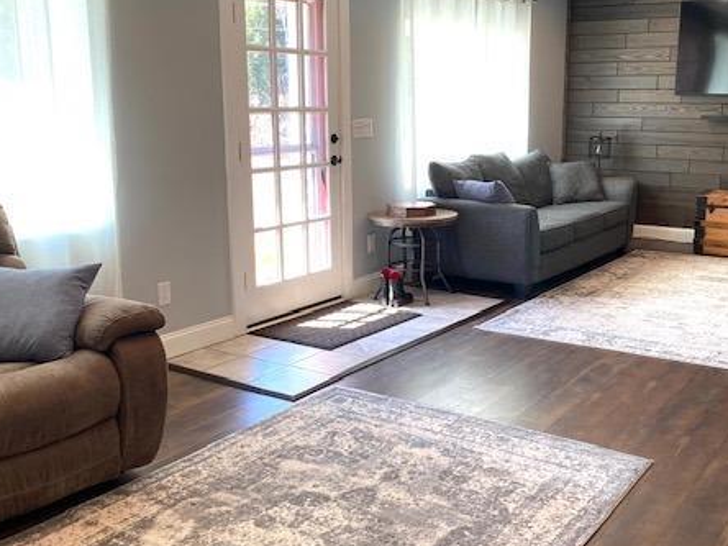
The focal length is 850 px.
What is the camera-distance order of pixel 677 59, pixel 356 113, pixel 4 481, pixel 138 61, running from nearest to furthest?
1. pixel 4 481
2. pixel 138 61
3. pixel 356 113
4. pixel 677 59

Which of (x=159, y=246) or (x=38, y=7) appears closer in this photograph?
(x=38, y=7)

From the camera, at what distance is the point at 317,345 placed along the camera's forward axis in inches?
181

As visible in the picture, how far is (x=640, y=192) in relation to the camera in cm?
778

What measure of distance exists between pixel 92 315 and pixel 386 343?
78.0 inches

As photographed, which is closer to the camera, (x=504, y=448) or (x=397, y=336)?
(x=504, y=448)

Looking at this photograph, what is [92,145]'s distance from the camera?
3.89m

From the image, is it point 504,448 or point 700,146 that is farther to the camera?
point 700,146

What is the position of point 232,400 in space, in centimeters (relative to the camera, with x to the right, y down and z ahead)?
(-58, 57, 385)

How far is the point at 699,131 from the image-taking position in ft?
24.1

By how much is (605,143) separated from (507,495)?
5672 millimetres

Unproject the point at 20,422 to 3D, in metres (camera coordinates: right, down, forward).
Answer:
(-1.03, 0.45, 2.64)

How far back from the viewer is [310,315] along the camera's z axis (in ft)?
17.1

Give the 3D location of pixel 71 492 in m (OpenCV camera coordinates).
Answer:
(-0.95, 0.72, 2.86)

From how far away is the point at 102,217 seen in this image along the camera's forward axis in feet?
13.0

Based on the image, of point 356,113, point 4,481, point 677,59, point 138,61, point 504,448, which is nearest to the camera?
point 4,481

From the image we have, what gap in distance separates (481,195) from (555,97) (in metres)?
2.52

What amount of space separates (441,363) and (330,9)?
230 centimetres

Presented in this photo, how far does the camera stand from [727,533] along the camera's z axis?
2.62 meters

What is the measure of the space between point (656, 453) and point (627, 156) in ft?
16.7

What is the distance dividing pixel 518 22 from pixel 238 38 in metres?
3.23

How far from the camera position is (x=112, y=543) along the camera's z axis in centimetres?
264

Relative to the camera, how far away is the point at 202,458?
3.23m
